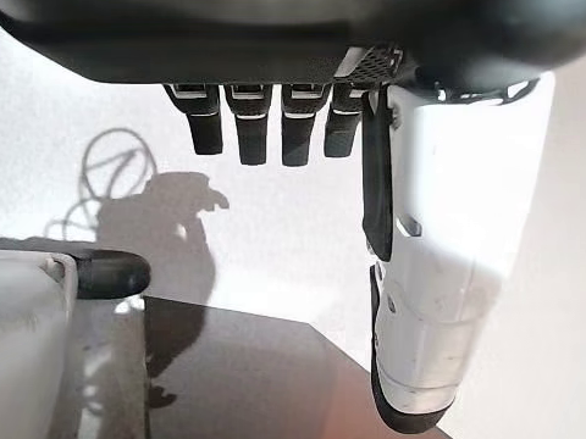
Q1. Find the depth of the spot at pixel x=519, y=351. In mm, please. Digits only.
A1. 840

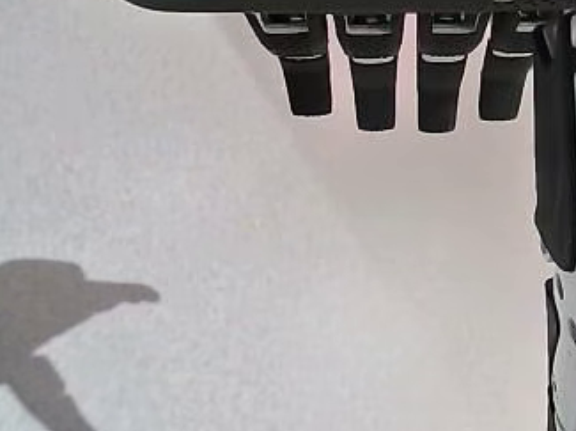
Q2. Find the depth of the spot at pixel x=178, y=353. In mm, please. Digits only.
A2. 654

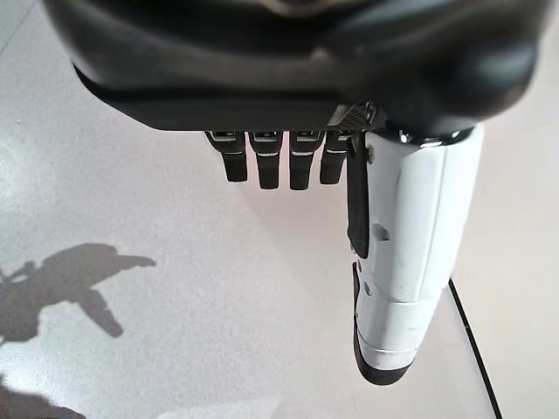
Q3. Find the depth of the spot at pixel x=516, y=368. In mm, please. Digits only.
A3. 1250

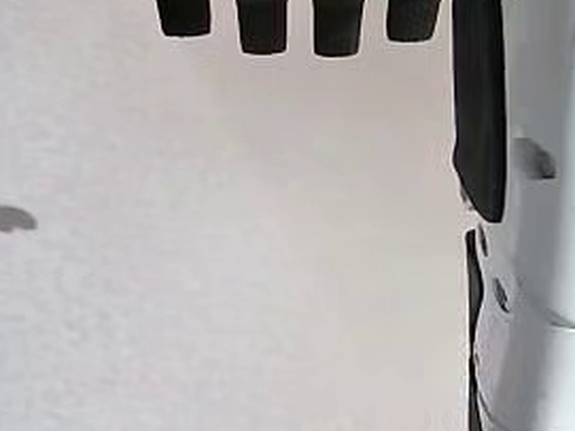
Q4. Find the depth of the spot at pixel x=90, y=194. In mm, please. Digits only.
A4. 688

